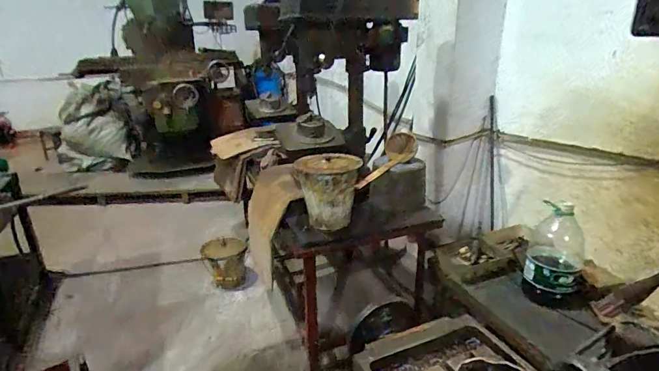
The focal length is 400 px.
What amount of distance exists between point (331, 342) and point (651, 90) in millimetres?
1630

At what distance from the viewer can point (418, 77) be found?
242.9 centimetres

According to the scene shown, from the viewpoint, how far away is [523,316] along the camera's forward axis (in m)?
1.46

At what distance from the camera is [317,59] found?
169.6 cm

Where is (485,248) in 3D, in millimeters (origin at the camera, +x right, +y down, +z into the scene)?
(656, 264, 1676)

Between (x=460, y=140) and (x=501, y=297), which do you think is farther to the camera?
(x=460, y=140)

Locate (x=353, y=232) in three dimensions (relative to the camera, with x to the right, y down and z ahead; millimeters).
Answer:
(103, 202, 1728)

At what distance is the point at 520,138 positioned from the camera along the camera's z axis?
6.472ft

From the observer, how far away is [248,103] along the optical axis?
2.70m

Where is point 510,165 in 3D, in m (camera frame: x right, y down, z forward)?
(0.913, -0.100, 2.007)

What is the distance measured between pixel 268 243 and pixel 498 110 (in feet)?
4.73

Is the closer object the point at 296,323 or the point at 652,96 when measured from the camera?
the point at 652,96

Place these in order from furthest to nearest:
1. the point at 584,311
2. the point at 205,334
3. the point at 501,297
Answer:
the point at 205,334 > the point at 501,297 > the point at 584,311

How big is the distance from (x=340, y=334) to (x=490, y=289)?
74.7cm

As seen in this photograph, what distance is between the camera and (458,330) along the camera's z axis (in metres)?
0.71

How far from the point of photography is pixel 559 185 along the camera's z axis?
70.79 inches

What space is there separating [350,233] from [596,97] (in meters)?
1.14

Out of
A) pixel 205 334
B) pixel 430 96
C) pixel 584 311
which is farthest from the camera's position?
pixel 430 96

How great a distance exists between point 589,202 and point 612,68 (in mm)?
548

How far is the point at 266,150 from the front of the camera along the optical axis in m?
2.27

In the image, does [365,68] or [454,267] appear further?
[365,68]

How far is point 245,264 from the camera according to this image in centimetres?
243.2

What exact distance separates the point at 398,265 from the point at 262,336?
3.041 feet
